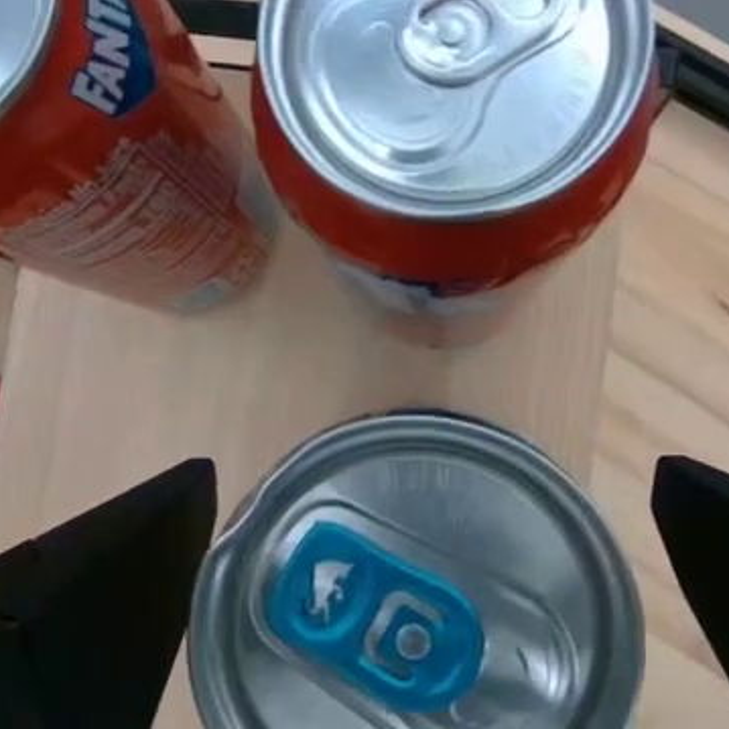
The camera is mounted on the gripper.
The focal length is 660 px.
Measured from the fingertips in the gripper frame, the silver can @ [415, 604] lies 0.01 m to the left, 0.01 m down and 0.02 m back.
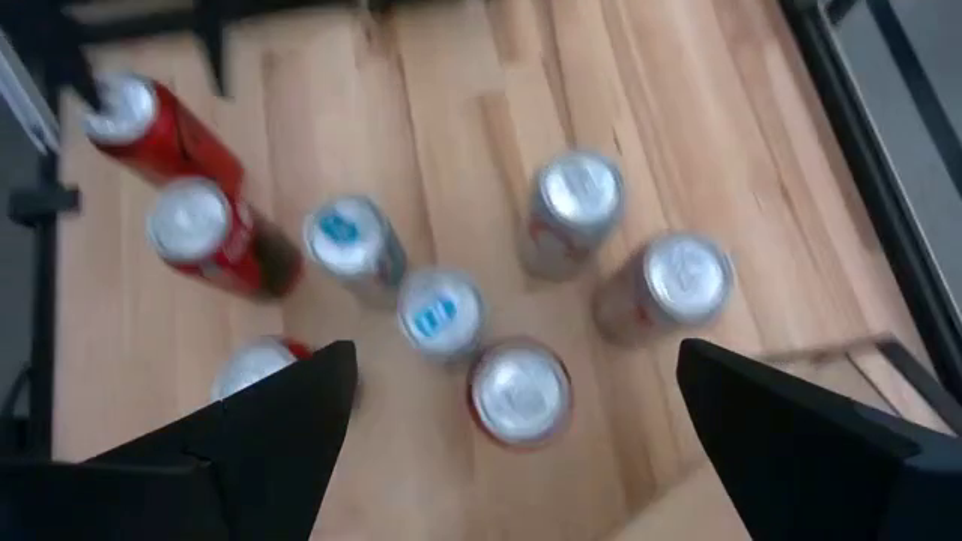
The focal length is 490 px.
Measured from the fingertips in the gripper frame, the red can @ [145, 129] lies 0.24 m to the left, 0.03 m up and 0.25 m forward.
